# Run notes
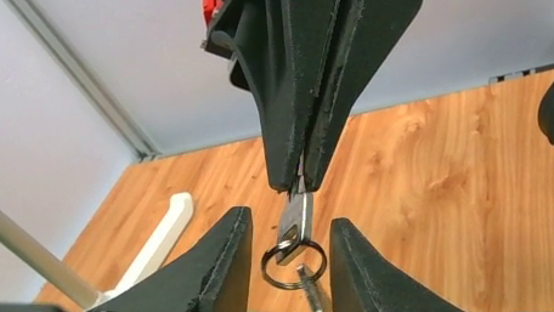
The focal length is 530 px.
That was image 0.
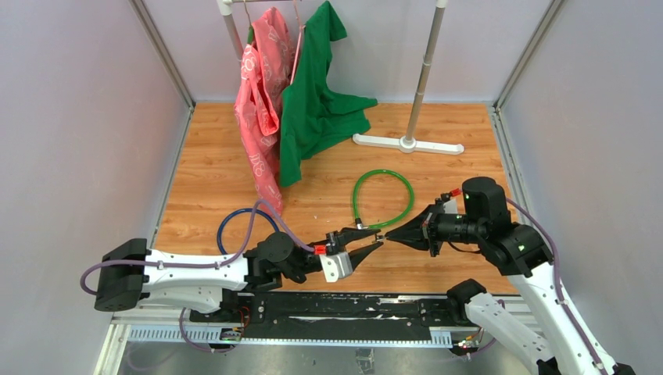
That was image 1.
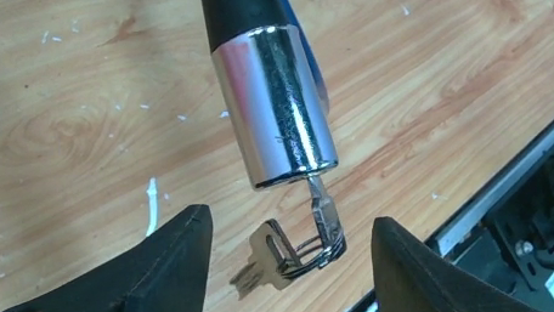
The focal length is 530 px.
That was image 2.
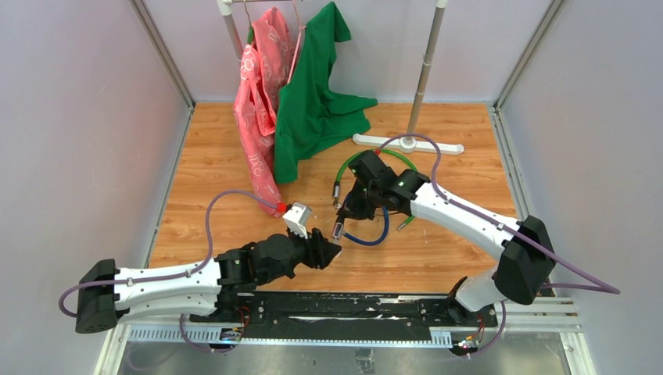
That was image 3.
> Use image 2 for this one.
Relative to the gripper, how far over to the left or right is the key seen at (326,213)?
right 0.009 metres
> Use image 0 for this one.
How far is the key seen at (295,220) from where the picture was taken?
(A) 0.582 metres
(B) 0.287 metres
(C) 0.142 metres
C
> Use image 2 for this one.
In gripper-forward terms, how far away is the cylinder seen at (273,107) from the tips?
0.009 metres
